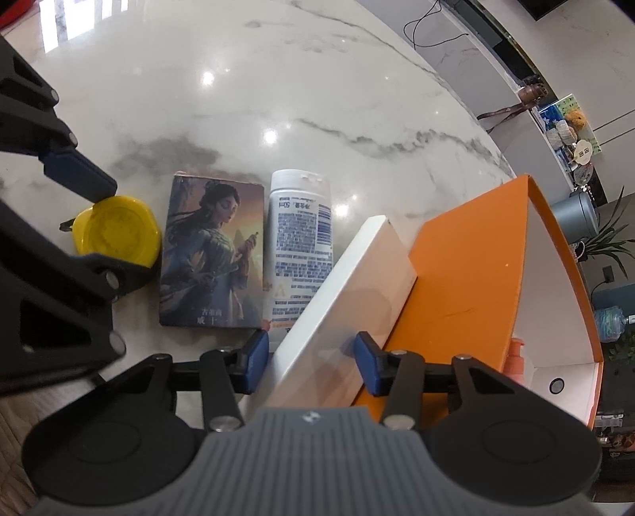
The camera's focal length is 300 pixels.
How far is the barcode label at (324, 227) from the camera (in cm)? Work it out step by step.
Actual span ≈ 2.6 cm
Edges: (324, 205), (324, 244)
Apparent span = 244 - 205 = 39 px
Distance from the camera = focal length × actual span / apparent span = 300 × 2.6 / 39 = 20.0 cm
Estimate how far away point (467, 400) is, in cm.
6.1
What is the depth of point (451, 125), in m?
0.36
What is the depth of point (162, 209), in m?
0.17
